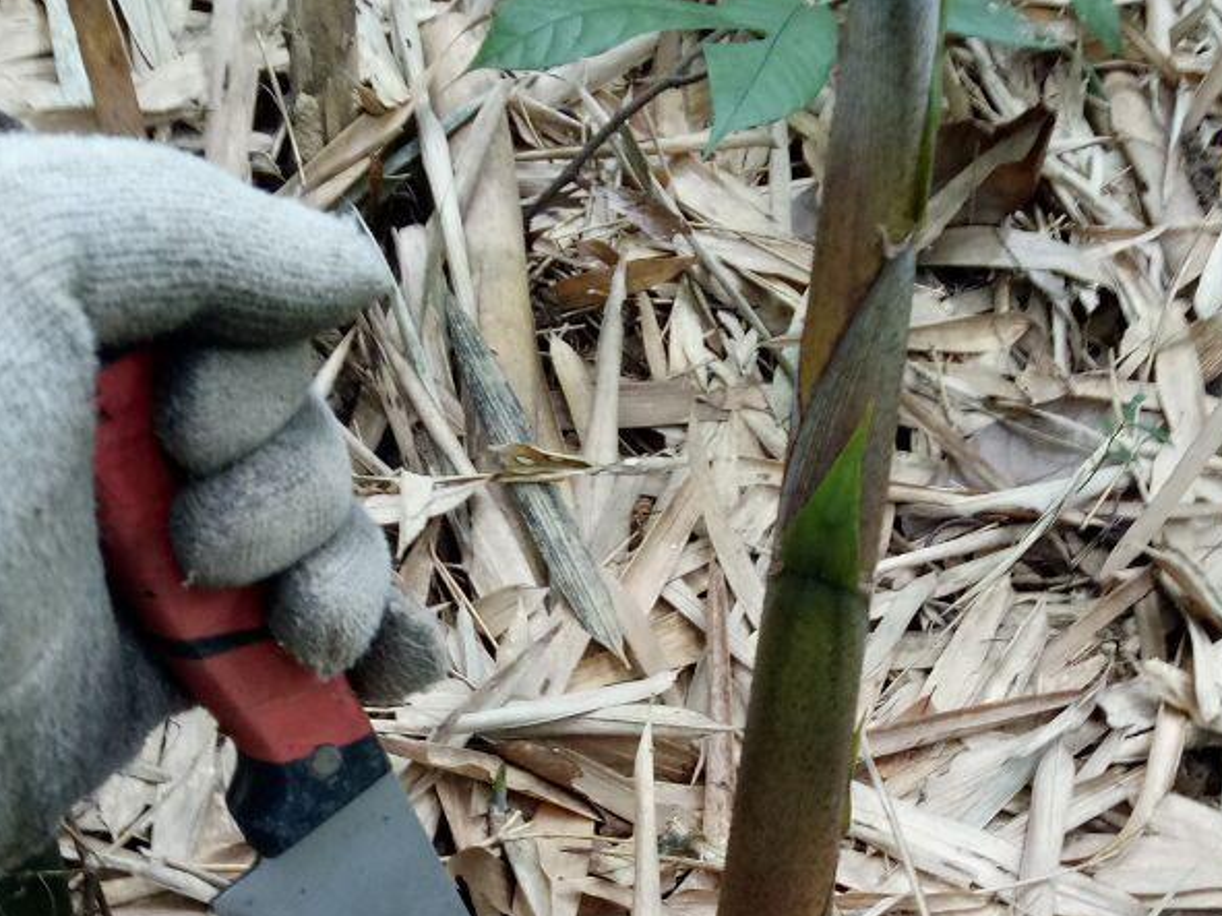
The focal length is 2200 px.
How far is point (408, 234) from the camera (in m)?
0.703
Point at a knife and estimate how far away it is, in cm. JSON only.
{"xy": [352, 906], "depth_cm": 51.3}
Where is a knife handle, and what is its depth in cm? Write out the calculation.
Position in the image: (220, 635)
Opposite edges: (100, 371), (323, 817)
Apparent size = sqrt((323 - 100)^2 + (817 - 371)^2) = 499 px
True size ≈ 10.8 cm
Depth = focal length * true size / apparent size = 2200 * 10.8 / 499 = 47.6 cm
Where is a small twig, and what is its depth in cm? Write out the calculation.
Position in the image: (611, 133)
Opposite edges: (524, 216), (693, 56)
Apparent size = sqrt((693 - 524)^2 + (216 - 56)^2) = 233 px
True size ≈ 7.6 cm
Depth = focal length * true size / apparent size = 2200 * 7.6 / 233 = 71.8 cm
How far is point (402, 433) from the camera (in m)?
0.683
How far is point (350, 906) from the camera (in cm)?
51.3
